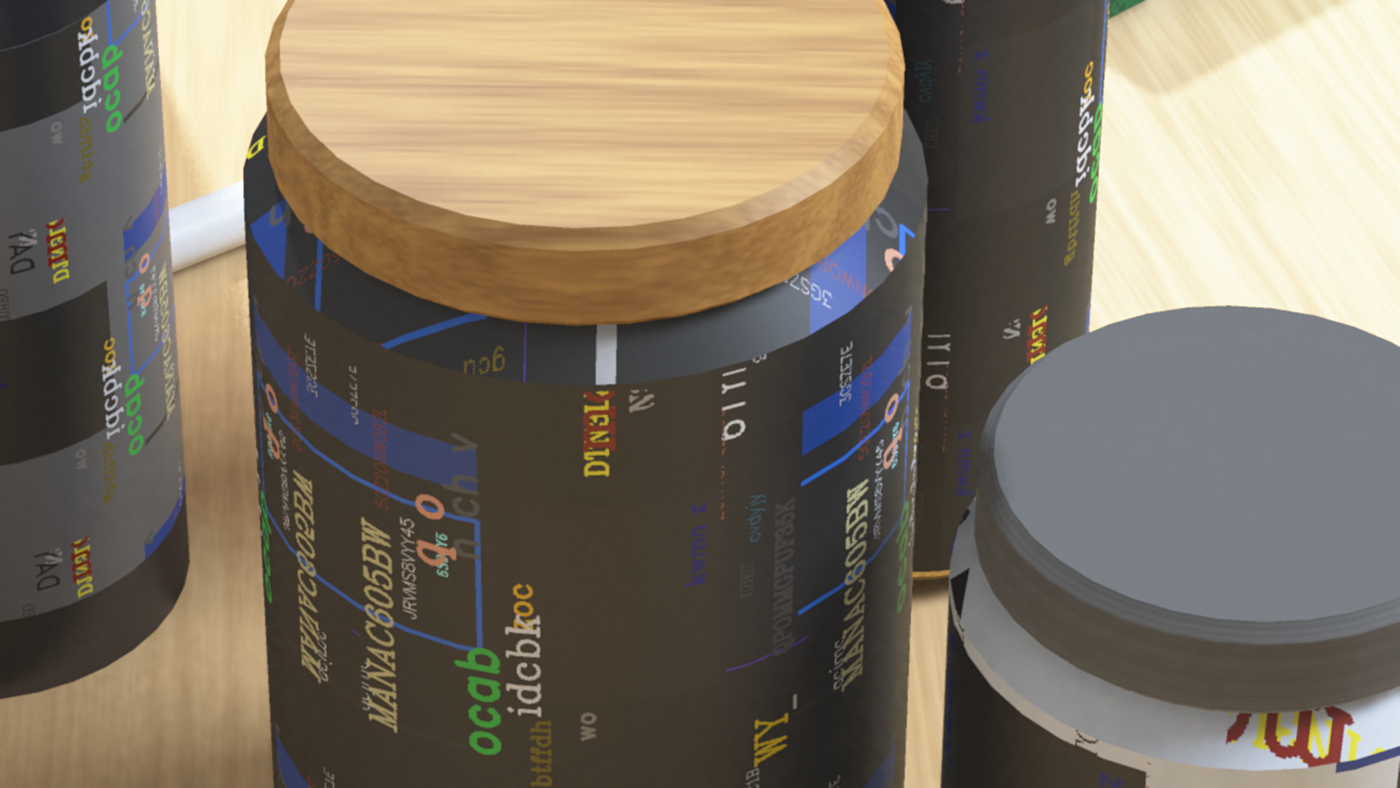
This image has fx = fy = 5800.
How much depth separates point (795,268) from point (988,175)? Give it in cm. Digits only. 11.3
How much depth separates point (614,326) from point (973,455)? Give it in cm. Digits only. 15.0
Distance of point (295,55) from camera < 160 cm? yep
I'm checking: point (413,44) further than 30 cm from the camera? yep
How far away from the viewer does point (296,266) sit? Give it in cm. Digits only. 72.9
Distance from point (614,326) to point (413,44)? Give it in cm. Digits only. 4.9
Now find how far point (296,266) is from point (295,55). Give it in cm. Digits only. 2.7
